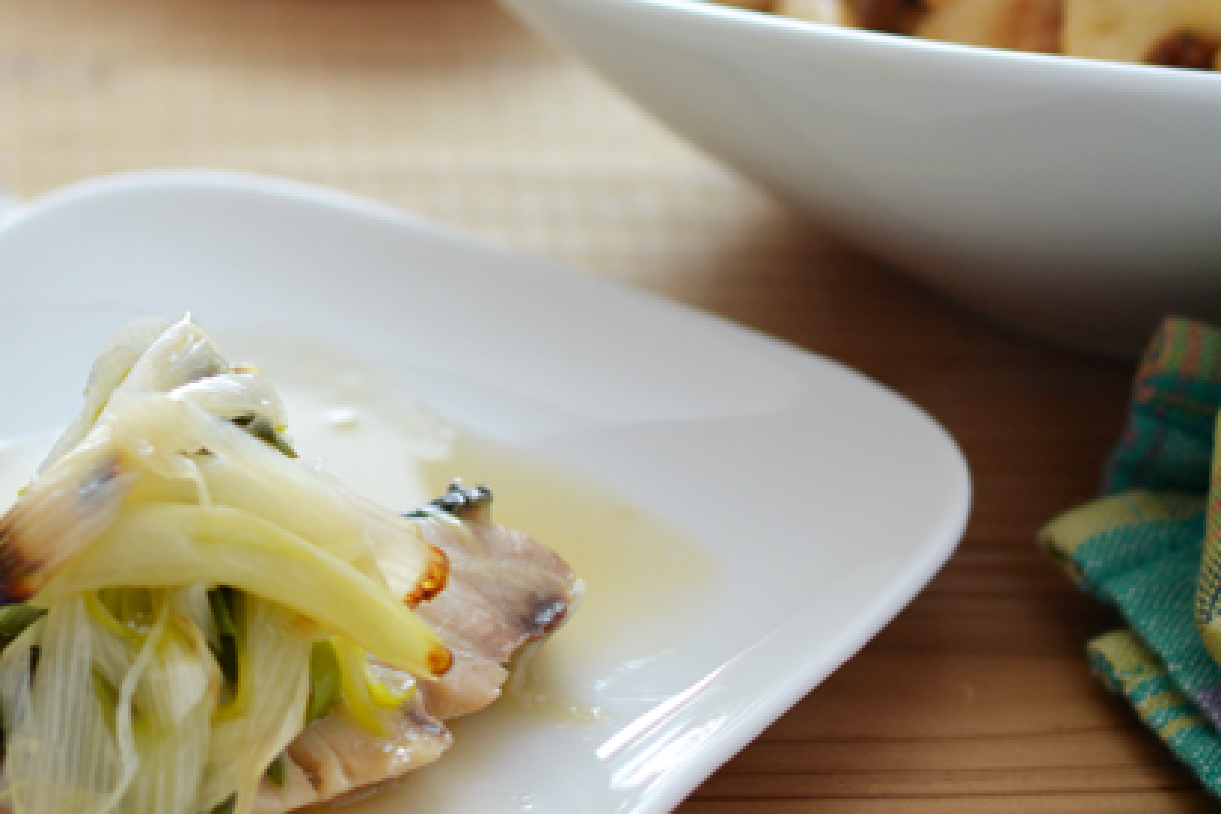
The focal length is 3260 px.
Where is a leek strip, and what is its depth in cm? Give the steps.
Location: (254, 571)
Endpoints: (102, 533), (444, 646)
Size in the image = sqrt((444 - 102)**2 + (646 - 533)**2) = 360 px
Real size ~ 4.4 cm
Depth = focal length * real size / size in the image = 3260 * 4.4 / 360 = 39.8 cm
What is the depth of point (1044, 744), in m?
0.443
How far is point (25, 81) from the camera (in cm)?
58.8
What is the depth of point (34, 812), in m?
0.390
